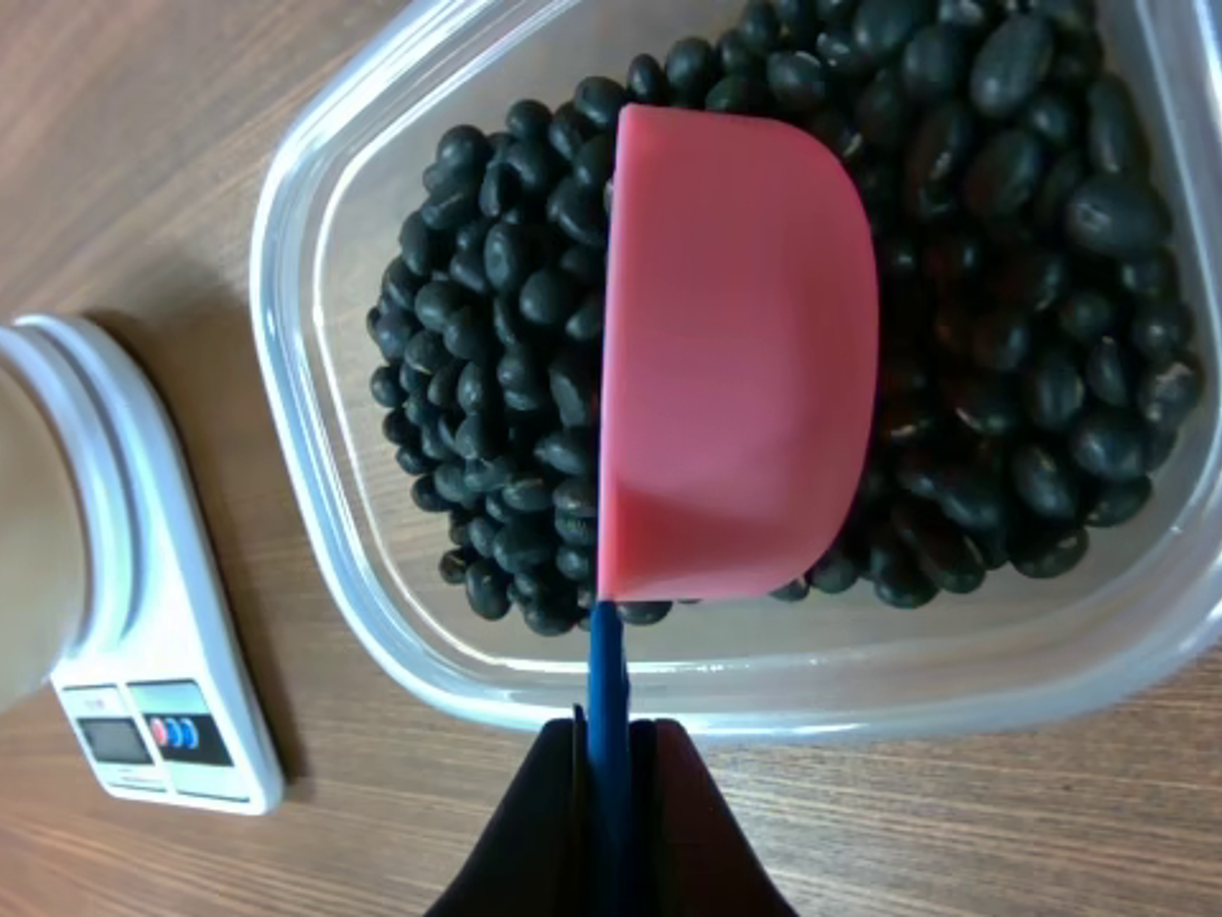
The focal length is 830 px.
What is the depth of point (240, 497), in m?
0.32
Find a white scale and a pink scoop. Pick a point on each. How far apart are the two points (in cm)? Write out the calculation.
White scale: pixel (154, 689), depth: about 34.1 cm
Pink scoop: pixel (696, 526), depth: about 10.7 cm
Offset in the image plane: about 22.1 cm
Depth offset = 34.1 - 10.7 = 23.4 cm
Total distance = sqrt(offset in the image plane^2 + depth offset^2) = sqrt(22.1^2 + 23.4^2) = 32.2 cm
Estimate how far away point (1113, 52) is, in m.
0.11
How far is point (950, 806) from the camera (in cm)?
18.0
